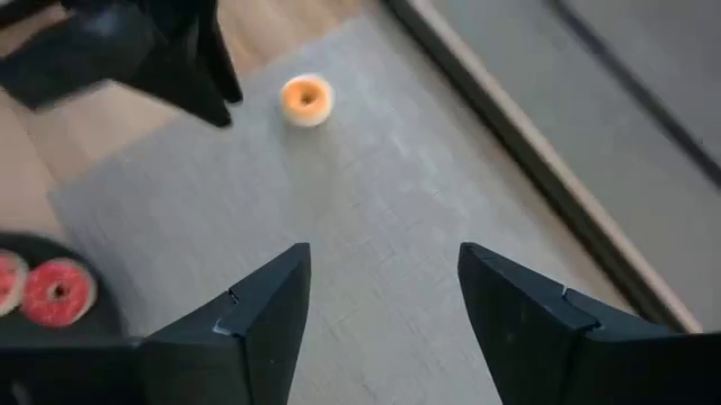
If x-coordinates increased from the right edge toward the left edge, would the small yellow donut seen at 306,93 have a higher x-coordinate than the red donut seen at 59,298? no
After releasing the small yellow donut seen at 306,93, which way in the camera image should the wrist move to get to the red donut seen at 59,298, left or right? left
